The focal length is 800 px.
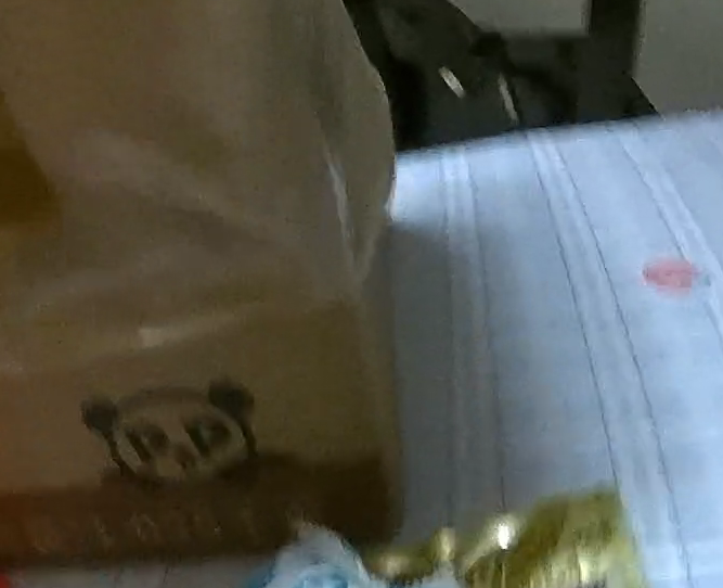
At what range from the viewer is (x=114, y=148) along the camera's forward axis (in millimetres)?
164

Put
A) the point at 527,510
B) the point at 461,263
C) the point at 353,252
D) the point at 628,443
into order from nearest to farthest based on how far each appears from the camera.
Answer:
the point at 353,252 < the point at 527,510 < the point at 628,443 < the point at 461,263

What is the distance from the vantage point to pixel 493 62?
89.5 cm

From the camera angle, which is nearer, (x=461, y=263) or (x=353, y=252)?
(x=353, y=252)

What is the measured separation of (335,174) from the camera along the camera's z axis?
0.580 feet

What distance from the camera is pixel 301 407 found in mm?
204

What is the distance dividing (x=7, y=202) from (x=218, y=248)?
0.049 m

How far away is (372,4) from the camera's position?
1.136 meters

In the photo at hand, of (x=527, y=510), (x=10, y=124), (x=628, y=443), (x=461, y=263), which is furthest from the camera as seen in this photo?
(x=461, y=263)

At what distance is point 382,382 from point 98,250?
0.274ft

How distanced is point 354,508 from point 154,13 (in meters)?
0.143

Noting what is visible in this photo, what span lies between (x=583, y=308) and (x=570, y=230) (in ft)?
0.211

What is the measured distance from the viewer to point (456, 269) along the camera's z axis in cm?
35.7

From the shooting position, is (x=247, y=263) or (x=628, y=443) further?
(x=628, y=443)

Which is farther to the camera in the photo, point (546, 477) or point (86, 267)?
point (546, 477)

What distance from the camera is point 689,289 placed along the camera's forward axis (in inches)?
12.32

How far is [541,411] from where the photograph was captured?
0.269m

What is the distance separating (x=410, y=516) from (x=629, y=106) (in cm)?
89.1

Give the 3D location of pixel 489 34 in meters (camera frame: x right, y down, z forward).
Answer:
(0.149, -0.293, 0.877)

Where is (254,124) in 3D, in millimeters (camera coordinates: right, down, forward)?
(-21, -35, 162)

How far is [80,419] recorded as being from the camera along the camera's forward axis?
0.206 m

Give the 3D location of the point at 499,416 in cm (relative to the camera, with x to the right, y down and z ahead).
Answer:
(4.7, 4.0, 27.2)
